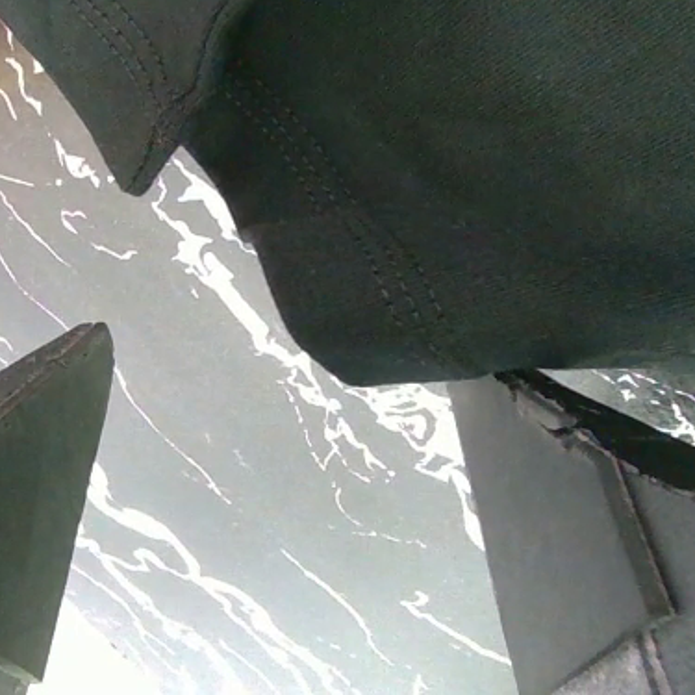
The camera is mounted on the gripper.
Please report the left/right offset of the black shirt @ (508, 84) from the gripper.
Seen from the wrist camera, the black shirt @ (508, 84) is offset from the fingertips by 1.4 inches to the right.
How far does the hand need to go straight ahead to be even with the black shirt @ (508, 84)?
For the fingertips to be even with the black shirt @ (508, 84), the arm must advance 0.5 inches.
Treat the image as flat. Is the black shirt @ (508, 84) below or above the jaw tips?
In the image, the black shirt @ (508, 84) is above the jaw tips.
